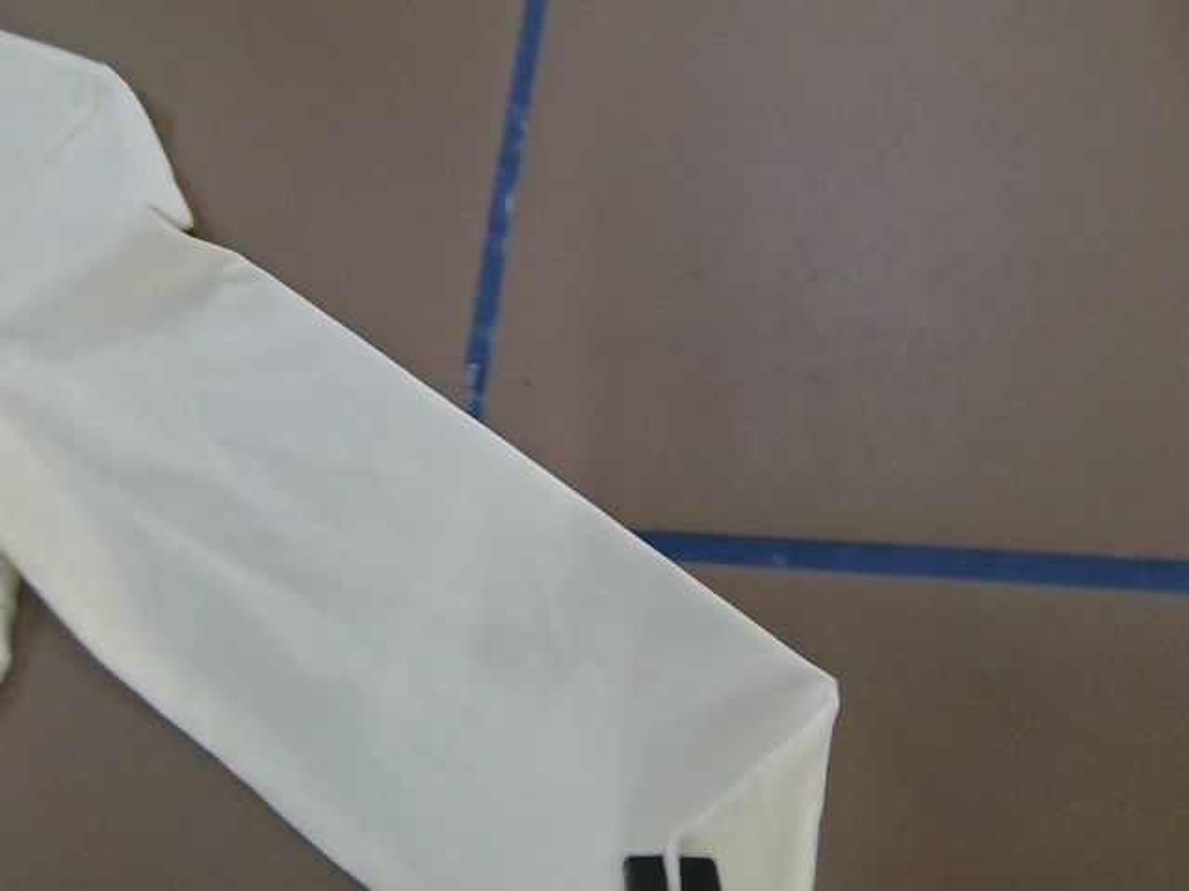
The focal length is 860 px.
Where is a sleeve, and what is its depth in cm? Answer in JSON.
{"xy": [448, 667], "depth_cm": 28.4}
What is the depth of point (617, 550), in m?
0.28
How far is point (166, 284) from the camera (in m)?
0.36
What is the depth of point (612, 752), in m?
0.26
